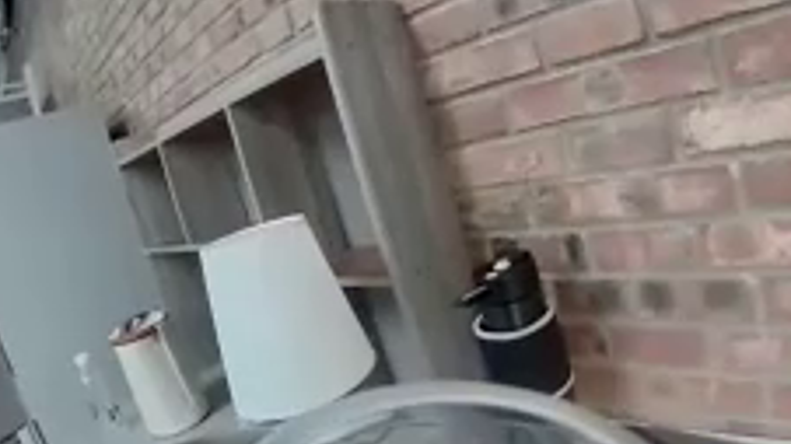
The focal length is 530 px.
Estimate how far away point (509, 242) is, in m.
0.66
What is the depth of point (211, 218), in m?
0.97
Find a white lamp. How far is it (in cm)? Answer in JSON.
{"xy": [292, 347], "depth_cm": 47.9}
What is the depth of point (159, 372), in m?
0.89
